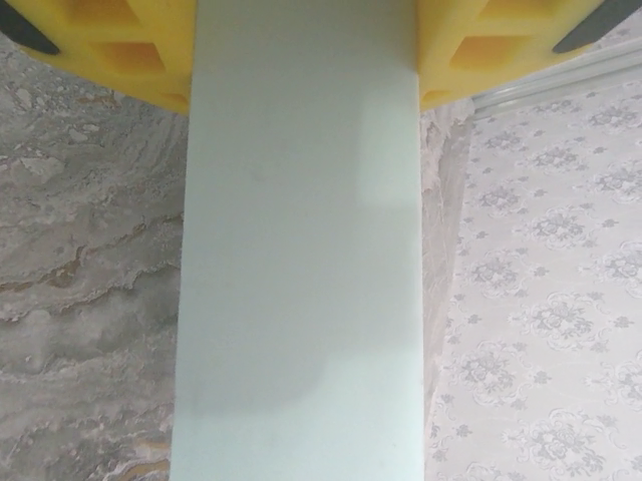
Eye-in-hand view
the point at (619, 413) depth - 31 centimeters
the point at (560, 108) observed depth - 54 centimeters
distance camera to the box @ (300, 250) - 7 centimeters
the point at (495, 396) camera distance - 37 centimeters
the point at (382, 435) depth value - 6 centimeters
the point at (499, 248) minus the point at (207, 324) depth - 40 centimeters
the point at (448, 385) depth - 39 centimeters
